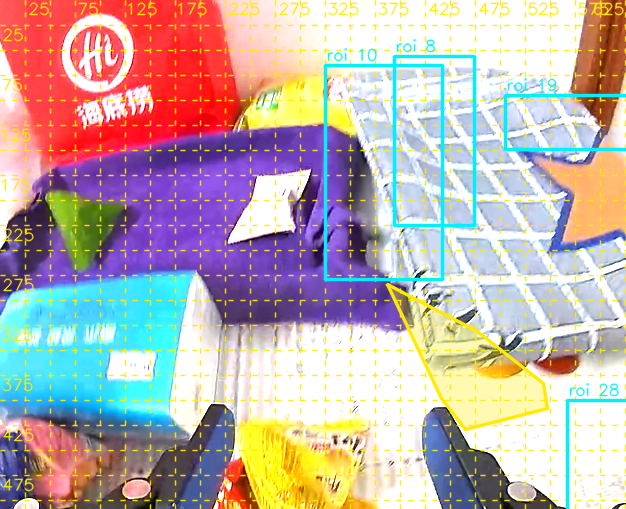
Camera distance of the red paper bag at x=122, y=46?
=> 31.1 centimetres
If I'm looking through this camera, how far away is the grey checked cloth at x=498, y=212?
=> 27.7 centimetres
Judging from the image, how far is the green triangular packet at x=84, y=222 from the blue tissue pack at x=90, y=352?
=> 17.1 centimetres
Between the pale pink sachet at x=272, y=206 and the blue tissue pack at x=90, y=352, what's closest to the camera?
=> The blue tissue pack
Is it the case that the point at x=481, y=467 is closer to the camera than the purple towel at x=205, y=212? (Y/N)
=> Y
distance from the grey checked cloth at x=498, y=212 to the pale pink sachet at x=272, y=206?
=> 17.5 centimetres
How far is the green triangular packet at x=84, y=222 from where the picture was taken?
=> 30.2 centimetres
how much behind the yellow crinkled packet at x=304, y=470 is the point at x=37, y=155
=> 25.6 centimetres
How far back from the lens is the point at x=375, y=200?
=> 33.5 centimetres
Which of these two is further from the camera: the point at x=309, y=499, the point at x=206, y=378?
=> The point at x=206, y=378
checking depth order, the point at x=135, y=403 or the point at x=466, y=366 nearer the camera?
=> The point at x=135, y=403
